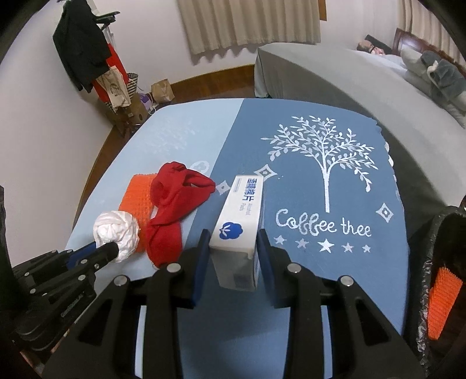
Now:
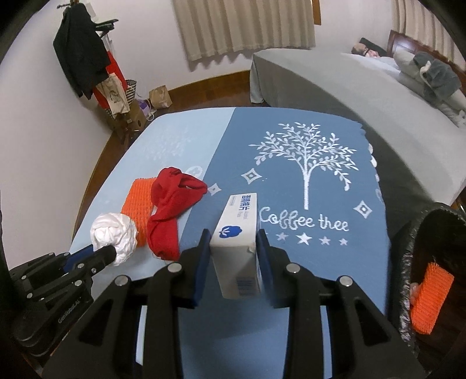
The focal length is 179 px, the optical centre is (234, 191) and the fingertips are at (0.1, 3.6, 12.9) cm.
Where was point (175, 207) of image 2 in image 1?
[178, 208]
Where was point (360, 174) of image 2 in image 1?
[379, 173]
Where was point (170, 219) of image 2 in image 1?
[172, 223]
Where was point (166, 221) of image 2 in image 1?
[168, 225]
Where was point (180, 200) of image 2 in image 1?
[184, 200]
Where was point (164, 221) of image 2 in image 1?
[165, 225]
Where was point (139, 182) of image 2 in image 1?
[138, 179]
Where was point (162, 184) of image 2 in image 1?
[163, 181]
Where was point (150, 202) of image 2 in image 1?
[150, 202]
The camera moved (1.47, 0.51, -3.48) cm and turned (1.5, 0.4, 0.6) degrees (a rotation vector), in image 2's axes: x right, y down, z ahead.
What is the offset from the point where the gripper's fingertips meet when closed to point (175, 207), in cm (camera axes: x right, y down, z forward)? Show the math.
Same point in image 1: (178, 208)
Lens distortion: small
With the camera's turn undone = (178, 208) rotated by (-1.5, -0.4, -0.6) degrees = (177, 213)
Parallax in y = 213 - 207 = 6 px, too small to triangulate
Depth by eye ≈ 22.9 cm
Right of the camera ≈ -7.8 cm
Down from the camera ≈ 2.1 cm
From the fingertips = (right, down, depth) - fingertips = (-7.8, 2.1, 22.9) - (0.1, 3.6, 12.9) = (-7.9, -1.5, 10.0) cm
Between the fingers? no
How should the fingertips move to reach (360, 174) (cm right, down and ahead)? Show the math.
Same point in image 1: (379, 173)
Lens distortion: too large to triangulate
Depth by eye ≈ 25.8 cm
Right of the camera ≈ 22.2 cm
Down from the camera ≈ -3.1 cm
From the fingertips = (right, down, depth) - fingertips = (22.2, -3.1, 25.8) - (0.1, 3.6, 12.9) = (22.1, -6.7, 12.9) cm
Between the fingers? no
